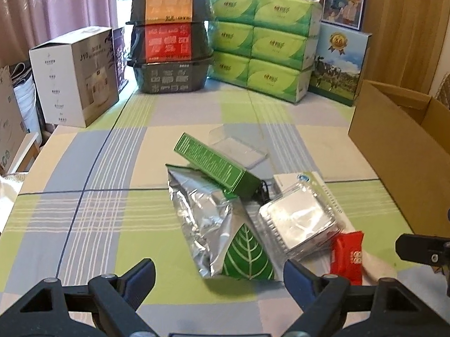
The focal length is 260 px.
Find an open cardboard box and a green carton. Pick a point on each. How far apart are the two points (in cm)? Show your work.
Open cardboard box: at (419, 151), depth ≈ 28.5 cm
Green carton: at (217, 166), depth ≈ 31.9 cm
Gap across the image ≈ 28.2 cm
Depth gap = 31.9 - 28.5 = 3.4 cm
Distance = √(gap across the image² + depth gap²) = √(28.2² + 3.4²) = 28.4 cm
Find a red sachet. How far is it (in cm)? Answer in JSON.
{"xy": [347, 254], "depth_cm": 25.4}
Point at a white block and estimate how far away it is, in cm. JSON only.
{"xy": [298, 218], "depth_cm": 26.6}
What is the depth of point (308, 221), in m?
0.261
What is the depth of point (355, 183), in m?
0.384
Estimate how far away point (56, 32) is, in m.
1.027
